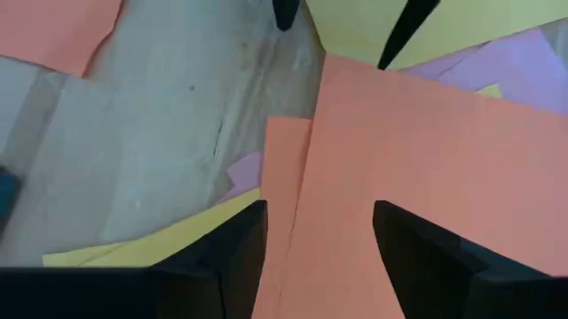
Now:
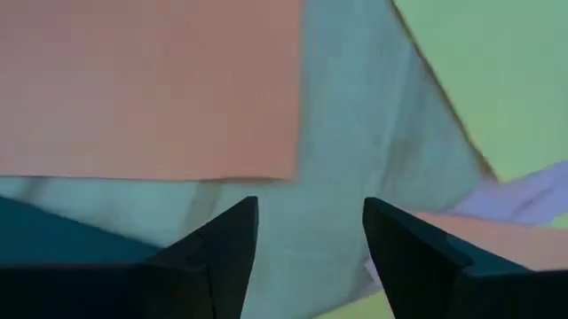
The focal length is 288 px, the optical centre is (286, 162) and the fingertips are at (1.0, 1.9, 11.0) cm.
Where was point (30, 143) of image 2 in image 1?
out of view
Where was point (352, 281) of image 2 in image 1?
[212, 188]
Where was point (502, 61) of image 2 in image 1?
out of view
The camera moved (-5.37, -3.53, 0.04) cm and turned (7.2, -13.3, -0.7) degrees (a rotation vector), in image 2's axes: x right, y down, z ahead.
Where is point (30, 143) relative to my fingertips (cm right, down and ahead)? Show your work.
Match in image 1: out of view, so can't triangulate
Estimated depth ≈ 20.1 cm
Right of the camera ≈ -18.1 cm
Down from the camera ≈ -1.4 cm
Offset = (right, down, depth) − fingertips = (-18.1, -1.4, 20.1) − (1.0, 1.9, 11.0) = (-19.1, -3.3, 9.1) cm
Between the fingers? no
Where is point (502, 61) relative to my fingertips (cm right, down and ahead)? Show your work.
Match in image 1: out of view, so can't triangulate
Estimated depth ≈ 19.7 cm
Right of the camera ≈ 15.0 cm
Down from the camera ≈ -7.0 cm
Offset = (right, down, depth) − fingertips = (15.0, -7.0, 19.7) − (1.0, 1.9, 11.0) = (14.0, -8.9, 8.7) cm
Between the fingers? no
